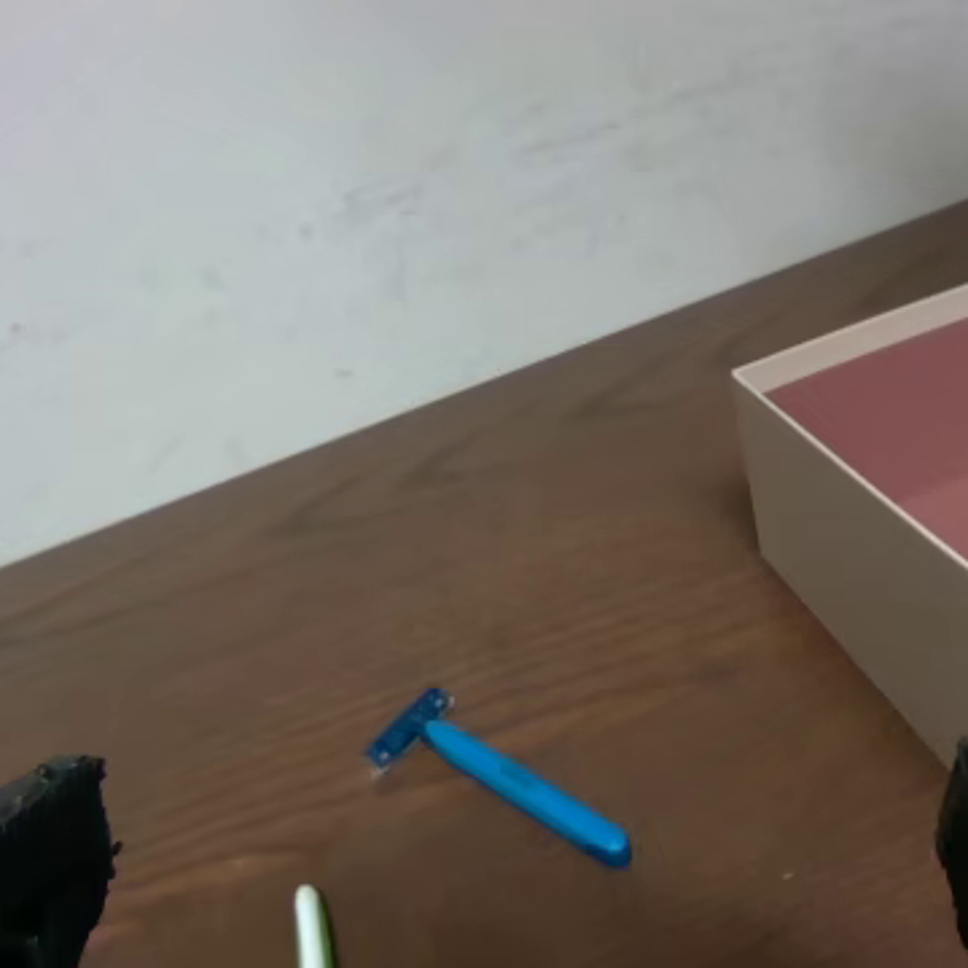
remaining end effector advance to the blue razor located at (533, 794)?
Around 149 millimeters forward.
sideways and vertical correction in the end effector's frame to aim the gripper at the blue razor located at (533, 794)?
It's 10 millimeters right and 152 millimeters down in the gripper's frame.
